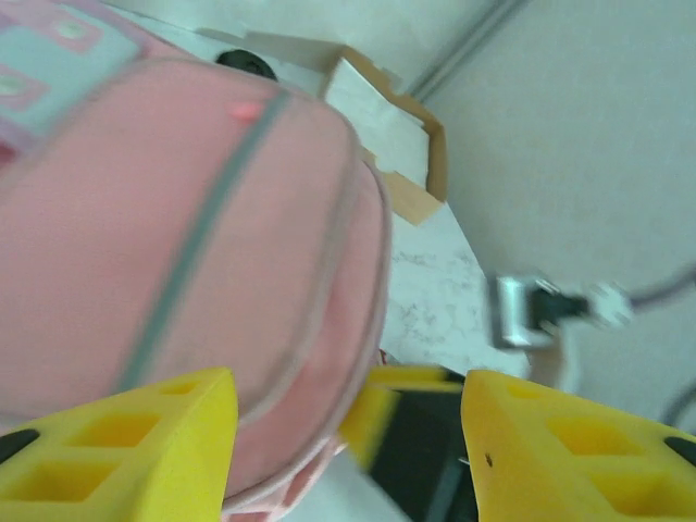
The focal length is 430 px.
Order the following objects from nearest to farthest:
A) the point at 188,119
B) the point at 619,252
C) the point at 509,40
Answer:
the point at 188,119 → the point at 619,252 → the point at 509,40

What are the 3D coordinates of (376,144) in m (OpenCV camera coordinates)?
(0.044, -0.167, 0.619)

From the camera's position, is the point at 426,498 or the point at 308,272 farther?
the point at 308,272

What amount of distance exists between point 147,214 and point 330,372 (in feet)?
0.347

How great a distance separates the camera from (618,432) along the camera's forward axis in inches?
2.59

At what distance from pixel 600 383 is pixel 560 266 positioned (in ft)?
0.578

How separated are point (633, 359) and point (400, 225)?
0.367 m

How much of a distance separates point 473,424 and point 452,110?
76.5cm

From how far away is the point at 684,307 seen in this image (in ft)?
1.751

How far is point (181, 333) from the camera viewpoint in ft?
0.539

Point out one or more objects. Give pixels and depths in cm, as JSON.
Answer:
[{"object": "backpack", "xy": [197, 240], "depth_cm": 18.4}]

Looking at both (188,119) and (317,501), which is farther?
(317,501)

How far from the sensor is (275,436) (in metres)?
0.169

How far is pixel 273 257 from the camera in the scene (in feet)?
0.614

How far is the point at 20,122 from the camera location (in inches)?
7.81

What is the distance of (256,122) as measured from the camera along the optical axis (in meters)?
0.229

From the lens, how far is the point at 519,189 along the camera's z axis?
26.97 inches

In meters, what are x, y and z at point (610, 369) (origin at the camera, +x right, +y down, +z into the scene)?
(0.375, 0.156, 0.599)
